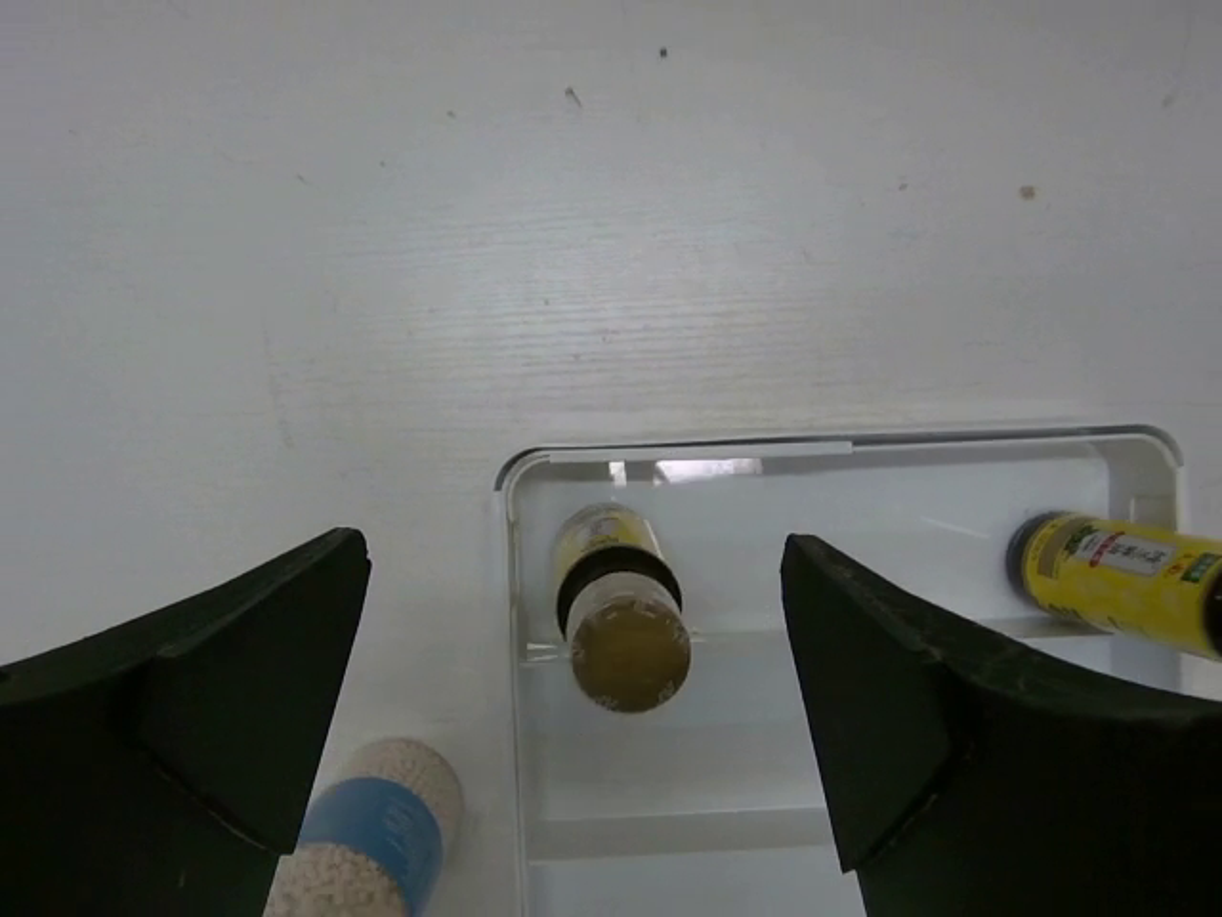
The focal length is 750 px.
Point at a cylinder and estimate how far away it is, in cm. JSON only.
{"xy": [1127, 577], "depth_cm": 25.5}
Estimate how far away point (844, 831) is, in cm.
11.1
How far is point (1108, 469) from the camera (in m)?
0.32
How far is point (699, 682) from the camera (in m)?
0.33
